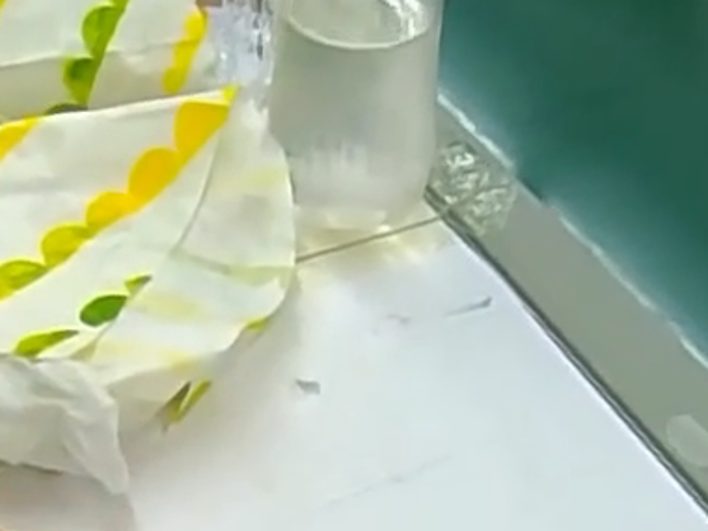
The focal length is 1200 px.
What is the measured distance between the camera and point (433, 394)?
1.458ft

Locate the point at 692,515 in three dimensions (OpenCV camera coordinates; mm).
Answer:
(112, 83, 416)

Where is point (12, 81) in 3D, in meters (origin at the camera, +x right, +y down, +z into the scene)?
(-0.148, -0.080, 0.509)

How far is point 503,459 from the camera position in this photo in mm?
430

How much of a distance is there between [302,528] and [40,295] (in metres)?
0.124

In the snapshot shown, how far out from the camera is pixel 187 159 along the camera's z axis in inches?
19.28

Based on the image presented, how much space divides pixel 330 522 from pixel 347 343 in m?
0.078

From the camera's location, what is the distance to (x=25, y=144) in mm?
471

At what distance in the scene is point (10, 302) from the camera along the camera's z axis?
0.424 metres

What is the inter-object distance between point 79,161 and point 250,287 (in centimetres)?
9.1

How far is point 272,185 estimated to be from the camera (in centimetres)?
46.9

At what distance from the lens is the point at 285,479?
41.5cm

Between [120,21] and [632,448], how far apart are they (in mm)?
272

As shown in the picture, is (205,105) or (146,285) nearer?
(146,285)

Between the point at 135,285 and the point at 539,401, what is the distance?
15.3 centimetres

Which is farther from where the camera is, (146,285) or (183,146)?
(183,146)

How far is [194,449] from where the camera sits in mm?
422

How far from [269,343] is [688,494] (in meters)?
0.157

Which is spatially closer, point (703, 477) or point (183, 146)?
point (703, 477)

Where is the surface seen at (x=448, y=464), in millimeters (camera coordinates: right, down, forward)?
(32, 68, 424)

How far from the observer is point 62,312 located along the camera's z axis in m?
0.416
